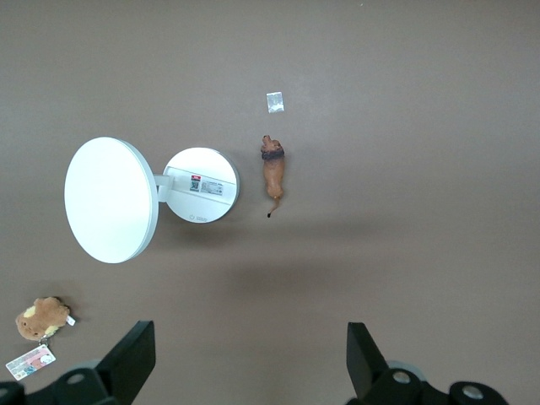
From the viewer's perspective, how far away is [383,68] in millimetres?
502

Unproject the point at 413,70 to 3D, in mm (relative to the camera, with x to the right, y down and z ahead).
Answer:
(217, -209, 501)

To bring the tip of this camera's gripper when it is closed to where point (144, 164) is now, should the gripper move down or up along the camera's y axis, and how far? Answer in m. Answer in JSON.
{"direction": "up", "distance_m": 0.098}

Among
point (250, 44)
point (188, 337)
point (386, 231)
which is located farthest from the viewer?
point (188, 337)

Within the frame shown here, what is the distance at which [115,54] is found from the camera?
0.510m

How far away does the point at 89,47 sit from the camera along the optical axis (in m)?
0.510

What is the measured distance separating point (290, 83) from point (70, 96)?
1.162 ft

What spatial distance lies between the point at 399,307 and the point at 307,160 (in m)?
0.295

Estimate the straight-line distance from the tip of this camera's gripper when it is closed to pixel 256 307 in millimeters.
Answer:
415

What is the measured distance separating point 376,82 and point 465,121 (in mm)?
153

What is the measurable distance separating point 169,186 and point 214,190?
7.0 cm

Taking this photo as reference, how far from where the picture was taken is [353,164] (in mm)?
524

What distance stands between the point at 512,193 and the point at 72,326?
2.567 feet

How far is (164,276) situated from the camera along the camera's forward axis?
56.0 cm

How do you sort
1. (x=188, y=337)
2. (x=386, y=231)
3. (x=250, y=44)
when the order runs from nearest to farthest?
(x=250, y=44), (x=386, y=231), (x=188, y=337)

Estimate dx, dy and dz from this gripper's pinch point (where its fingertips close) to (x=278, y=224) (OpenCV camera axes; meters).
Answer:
(0.019, -0.031, 0.378)

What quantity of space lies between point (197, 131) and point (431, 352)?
21.58 inches

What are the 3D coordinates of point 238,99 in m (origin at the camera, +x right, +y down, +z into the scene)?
(-0.054, -0.169, 0.515)

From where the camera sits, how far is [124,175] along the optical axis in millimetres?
288

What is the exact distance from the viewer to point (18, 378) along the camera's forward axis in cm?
59.1

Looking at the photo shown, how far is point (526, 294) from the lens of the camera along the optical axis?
0.546 metres

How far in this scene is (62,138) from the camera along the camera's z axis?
1.744ft

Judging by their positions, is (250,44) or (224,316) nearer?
(250,44)

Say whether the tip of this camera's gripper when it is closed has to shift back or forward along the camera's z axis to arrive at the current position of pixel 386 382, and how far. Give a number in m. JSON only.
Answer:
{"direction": "back", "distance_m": 0.062}

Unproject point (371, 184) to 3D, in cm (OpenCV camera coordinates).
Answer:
(16.0, -3.5, 52.8)

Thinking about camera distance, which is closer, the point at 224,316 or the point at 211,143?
the point at 211,143
